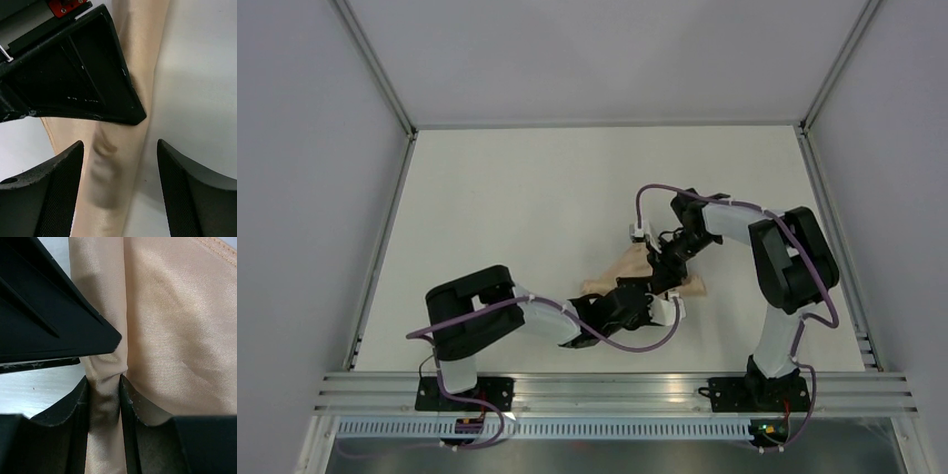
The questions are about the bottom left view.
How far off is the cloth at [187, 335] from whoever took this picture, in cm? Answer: 13.1cm from the camera.
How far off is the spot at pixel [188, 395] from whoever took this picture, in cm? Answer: 13.5cm from the camera.
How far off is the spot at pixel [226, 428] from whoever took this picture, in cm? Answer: 3.4cm from the camera.
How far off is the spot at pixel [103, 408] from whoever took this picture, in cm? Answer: 13.3cm from the camera.
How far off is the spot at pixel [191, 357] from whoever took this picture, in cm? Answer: 13.1cm from the camera.
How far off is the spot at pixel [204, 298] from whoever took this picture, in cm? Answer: 12.4cm from the camera.
